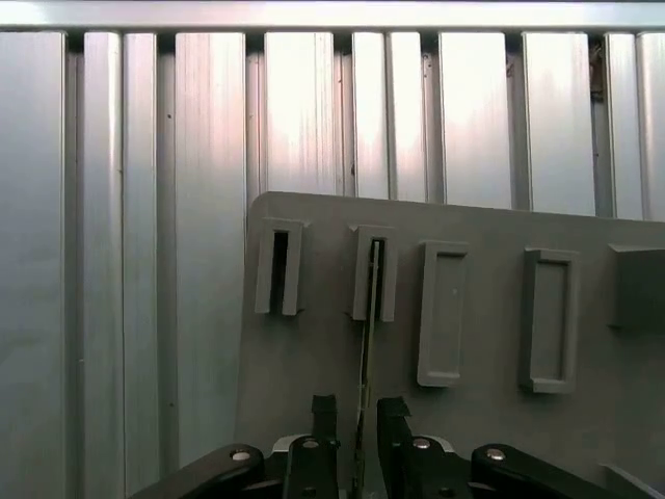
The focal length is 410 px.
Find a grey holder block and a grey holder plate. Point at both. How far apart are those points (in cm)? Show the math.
Grey holder block: at (551, 291), depth: about 16.9 cm
Grey holder plate: at (515, 340), depth: about 17.5 cm
Difference in the image plane: about 2.4 cm
Depth difference = 17.5 - 16.9 = 0.6 cm
Total distance = sqrt(difference in the image plane^2 + depth difference^2) = sqrt(2.4^2 + 0.6^2) = 2.5 cm
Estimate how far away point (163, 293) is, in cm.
18.0
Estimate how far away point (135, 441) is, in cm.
17.7
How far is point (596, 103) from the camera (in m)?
0.193
